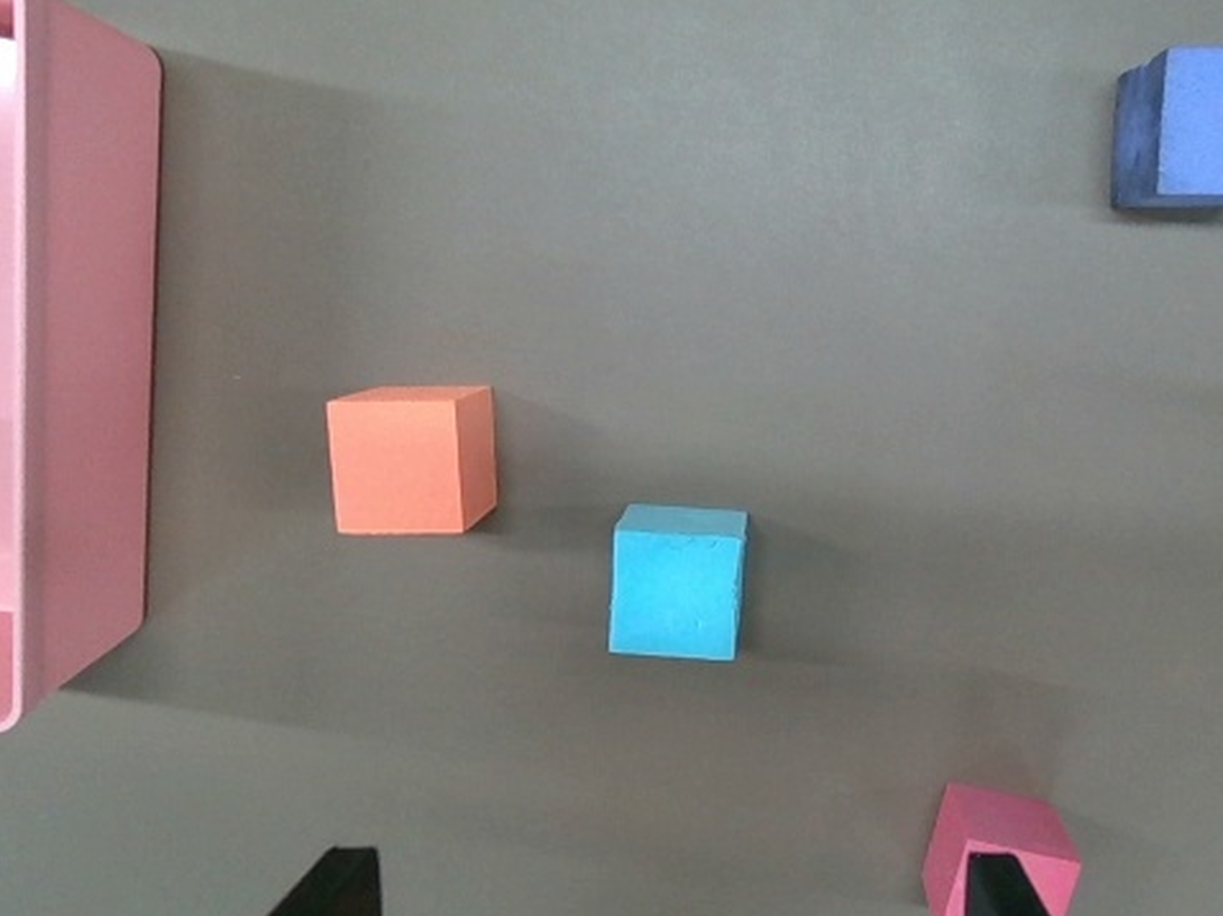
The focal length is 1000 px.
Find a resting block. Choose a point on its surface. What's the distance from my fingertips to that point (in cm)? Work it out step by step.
Where the fingertips would meet: pixel (677, 874), depth ≈ 16.4 cm
Resting block: pixel (1211, 116), depth ≈ 40.9 cm
Forward = object depth - fingertip depth = 40.9 - 16.4 = 24.5 cm
Right of the fingertips ≈ 20.6 cm
Down from the fingertips ≈ -22.2 cm
Total distance = sqrt(forward^2 + right^2 + down^2) = sqrt(24.5^2 + 20.6^2 + (-22.2)^2) = 39.0 cm
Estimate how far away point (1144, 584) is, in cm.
51.4
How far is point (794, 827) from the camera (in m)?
0.55
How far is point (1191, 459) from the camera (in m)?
0.50
